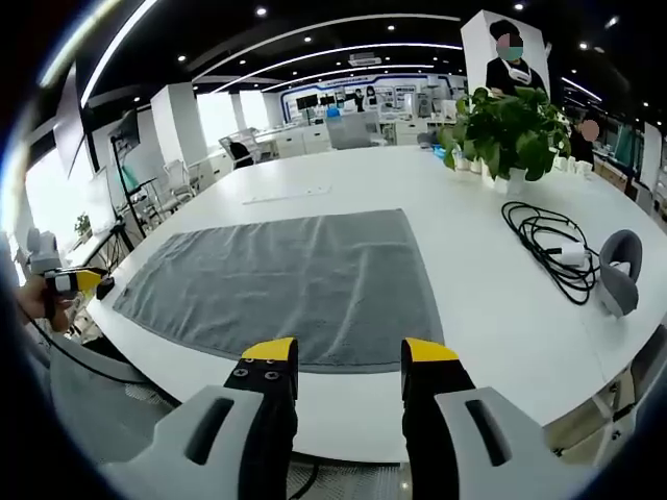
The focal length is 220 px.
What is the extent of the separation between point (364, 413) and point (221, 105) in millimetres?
6849

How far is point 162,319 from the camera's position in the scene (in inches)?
11.01

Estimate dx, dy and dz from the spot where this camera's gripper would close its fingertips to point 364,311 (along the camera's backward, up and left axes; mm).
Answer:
(-141, -30, -14)

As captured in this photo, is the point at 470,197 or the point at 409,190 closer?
the point at 470,197

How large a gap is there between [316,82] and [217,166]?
165.20 inches

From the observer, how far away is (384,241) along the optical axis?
0.387m

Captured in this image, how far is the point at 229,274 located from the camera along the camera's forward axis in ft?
1.195

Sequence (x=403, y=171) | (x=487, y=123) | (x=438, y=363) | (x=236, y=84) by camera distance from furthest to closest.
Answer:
(x=236, y=84), (x=403, y=171), (x=487, y=123), (x=438, y=363)

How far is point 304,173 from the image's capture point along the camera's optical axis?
2.742 feet

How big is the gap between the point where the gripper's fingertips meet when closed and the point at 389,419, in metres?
0.116

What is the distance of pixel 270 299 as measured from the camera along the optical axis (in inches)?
11.99

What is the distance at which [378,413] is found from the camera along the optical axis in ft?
0.534

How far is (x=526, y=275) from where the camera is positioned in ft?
0.850

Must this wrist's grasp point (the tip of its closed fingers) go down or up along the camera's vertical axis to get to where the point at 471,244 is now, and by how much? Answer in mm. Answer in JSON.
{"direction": "up", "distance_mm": 57}

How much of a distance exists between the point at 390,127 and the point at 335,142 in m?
0.794

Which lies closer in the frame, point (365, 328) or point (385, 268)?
point (365, 328)

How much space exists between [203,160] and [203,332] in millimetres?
4640

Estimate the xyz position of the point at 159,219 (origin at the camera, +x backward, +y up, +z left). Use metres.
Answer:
(-2.245, 0.356, 2.556)

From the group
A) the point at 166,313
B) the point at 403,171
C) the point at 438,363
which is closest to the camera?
the point at 438,363

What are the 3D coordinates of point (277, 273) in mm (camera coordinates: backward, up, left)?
(-352, -47, 110)

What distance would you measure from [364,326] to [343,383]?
77mm

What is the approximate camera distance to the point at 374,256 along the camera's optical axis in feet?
1.166

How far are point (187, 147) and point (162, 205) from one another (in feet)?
6.437

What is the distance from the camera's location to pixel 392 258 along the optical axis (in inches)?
13.55

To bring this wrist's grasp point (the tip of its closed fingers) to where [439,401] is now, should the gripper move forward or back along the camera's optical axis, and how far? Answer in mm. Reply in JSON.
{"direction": "back", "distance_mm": 74}

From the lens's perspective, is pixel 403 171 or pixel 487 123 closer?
pixel 487 123

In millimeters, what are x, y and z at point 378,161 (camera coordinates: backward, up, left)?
(-832, 333, -139)
